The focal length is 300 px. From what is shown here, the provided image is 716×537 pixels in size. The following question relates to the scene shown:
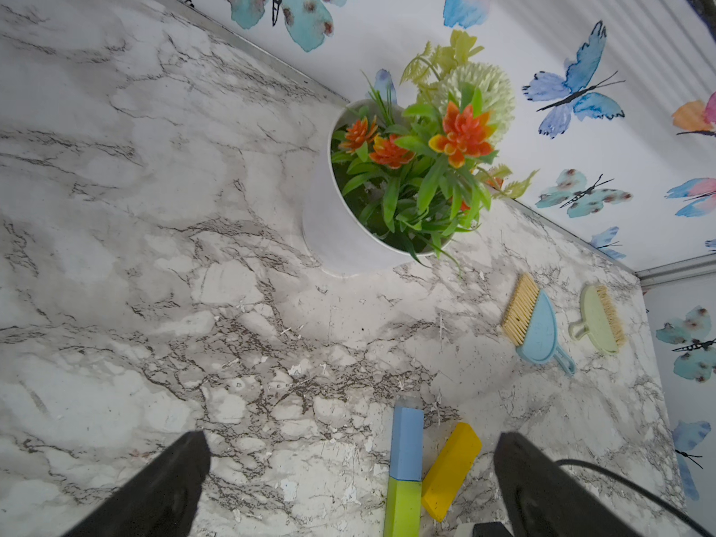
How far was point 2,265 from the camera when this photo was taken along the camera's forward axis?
0.657 ft

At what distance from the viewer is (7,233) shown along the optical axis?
206 mm

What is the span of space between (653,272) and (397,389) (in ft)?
2.466

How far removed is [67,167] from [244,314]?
175mm

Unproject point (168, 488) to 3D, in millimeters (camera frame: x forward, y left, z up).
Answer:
(73, 47, -51)

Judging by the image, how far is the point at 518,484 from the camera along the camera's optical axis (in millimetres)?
82

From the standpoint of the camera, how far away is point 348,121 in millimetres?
234

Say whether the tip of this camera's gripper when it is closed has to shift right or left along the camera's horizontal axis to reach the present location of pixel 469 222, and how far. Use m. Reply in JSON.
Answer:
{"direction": "right", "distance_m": 0.078}

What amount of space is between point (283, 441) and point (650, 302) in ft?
2.817

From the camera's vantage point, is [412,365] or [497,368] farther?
[497,368]

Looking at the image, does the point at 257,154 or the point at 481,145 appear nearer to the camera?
the point at 481,145

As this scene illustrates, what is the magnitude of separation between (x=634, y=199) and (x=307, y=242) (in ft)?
1.920

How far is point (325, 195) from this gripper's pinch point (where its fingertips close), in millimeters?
168

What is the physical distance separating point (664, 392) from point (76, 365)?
97.8 centimetres

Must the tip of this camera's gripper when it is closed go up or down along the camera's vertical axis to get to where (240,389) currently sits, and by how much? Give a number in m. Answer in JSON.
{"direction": "down", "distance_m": 0.044}

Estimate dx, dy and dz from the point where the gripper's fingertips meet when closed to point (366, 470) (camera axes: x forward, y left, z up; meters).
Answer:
(0.193, -0.010, -0.131)

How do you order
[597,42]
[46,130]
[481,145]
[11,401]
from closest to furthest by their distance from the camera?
[481,145] → [11,401] → [46,130] → [597,42]

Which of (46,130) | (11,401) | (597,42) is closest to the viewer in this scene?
(11,401)

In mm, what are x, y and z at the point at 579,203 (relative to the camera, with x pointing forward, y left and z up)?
(560, -401, 110)

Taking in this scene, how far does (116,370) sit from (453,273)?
0.374 metres

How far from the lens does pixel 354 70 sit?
39.0cm

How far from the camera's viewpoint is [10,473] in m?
0.178

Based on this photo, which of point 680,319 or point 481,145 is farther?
point 680,319

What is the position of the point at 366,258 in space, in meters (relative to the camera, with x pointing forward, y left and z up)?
(0.246, -0.007, 0.007)

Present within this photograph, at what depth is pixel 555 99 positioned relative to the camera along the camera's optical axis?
1.311 ft

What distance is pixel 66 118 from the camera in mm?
241

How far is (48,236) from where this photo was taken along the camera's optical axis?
21.6 cm
